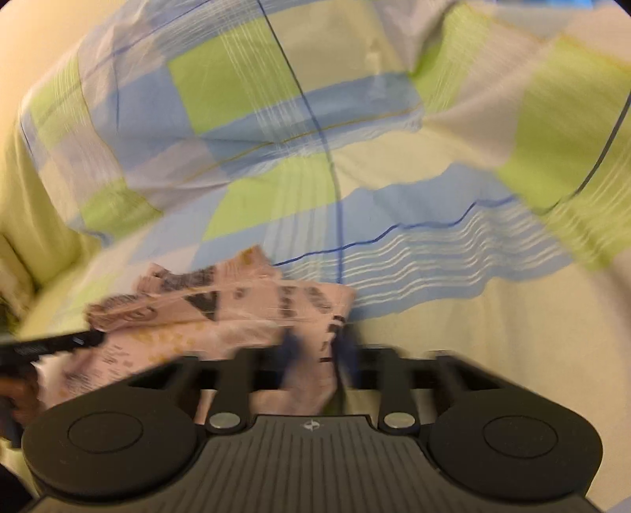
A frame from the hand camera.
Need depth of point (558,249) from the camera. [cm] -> 15.3cm.
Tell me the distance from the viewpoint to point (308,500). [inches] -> 1.4in.
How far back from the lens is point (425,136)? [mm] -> 346mm.
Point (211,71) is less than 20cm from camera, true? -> No.
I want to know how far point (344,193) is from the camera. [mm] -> 318mm.
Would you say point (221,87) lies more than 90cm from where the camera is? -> No.
